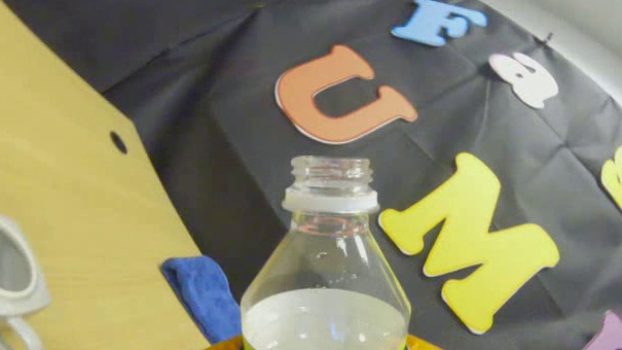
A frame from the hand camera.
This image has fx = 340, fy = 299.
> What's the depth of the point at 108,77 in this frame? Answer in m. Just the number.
0.771
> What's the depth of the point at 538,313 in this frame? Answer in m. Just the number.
0.534
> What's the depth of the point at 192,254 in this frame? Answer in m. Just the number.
0.554
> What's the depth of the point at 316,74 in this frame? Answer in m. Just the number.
0.839
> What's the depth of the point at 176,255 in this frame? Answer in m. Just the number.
0.487
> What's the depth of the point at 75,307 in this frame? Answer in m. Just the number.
0.196
